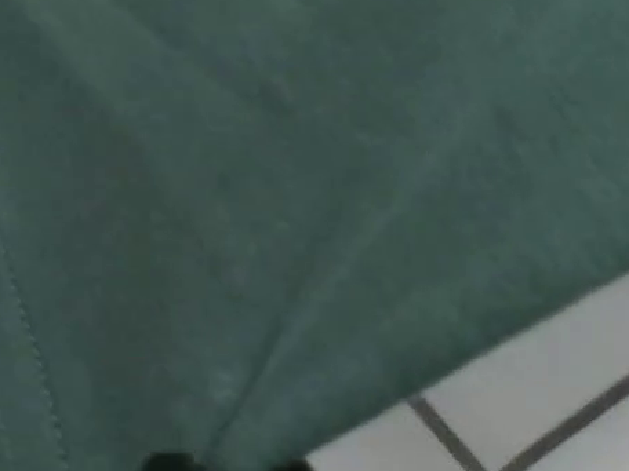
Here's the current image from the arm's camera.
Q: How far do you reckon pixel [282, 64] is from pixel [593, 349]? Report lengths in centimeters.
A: About 6.5 centimeters apart.
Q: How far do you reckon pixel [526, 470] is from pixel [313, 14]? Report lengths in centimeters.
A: About 7.9 centimeters apart.
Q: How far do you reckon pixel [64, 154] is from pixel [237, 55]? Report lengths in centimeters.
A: About 3.4 centimeters apart.
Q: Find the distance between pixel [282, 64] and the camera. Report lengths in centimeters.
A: It's roughly 19.1 centimeters from the lens.
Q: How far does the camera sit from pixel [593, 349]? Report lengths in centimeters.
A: Somewhere near 19.8 centimeters.
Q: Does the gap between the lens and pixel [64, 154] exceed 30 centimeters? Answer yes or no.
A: No.
